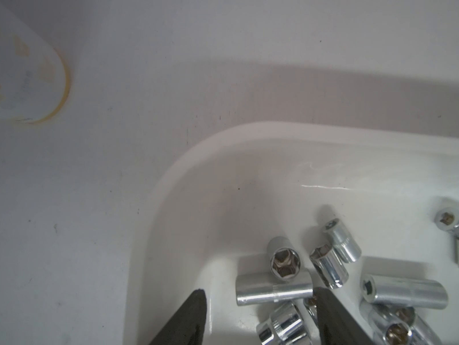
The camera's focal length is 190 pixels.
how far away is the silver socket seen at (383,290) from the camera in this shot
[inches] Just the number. 5.0
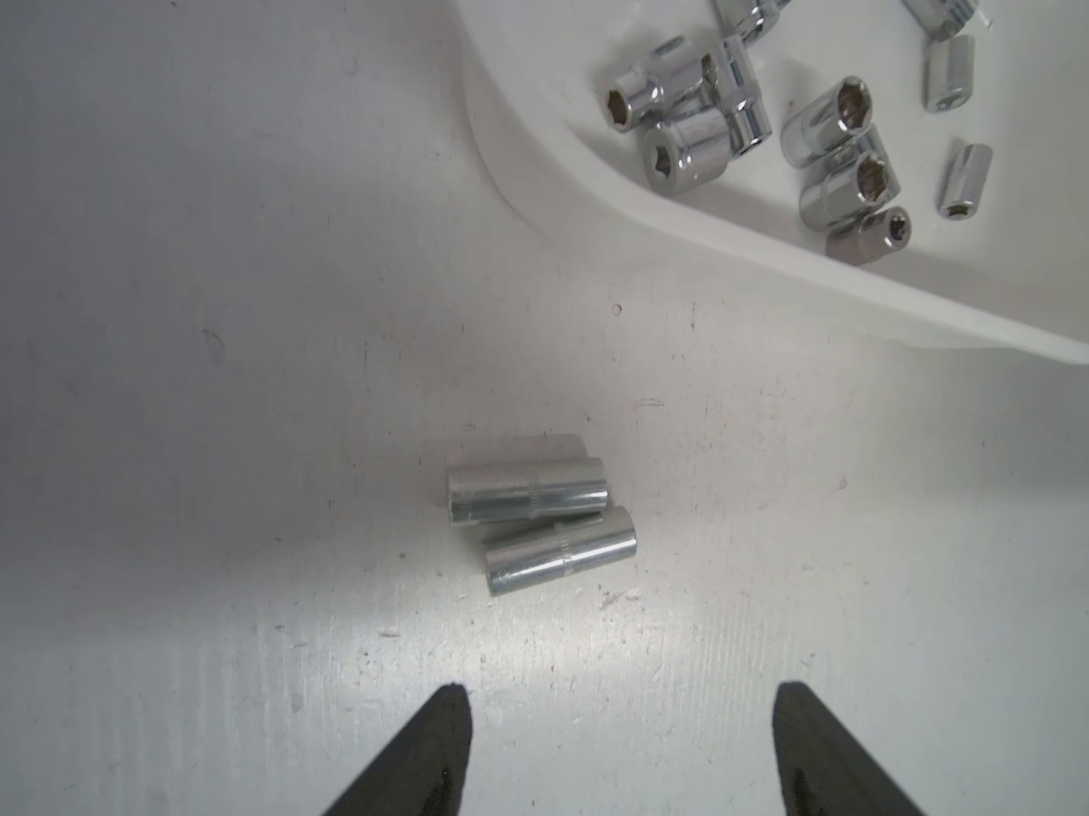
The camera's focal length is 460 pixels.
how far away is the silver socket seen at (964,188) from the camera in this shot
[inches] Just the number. 8.0
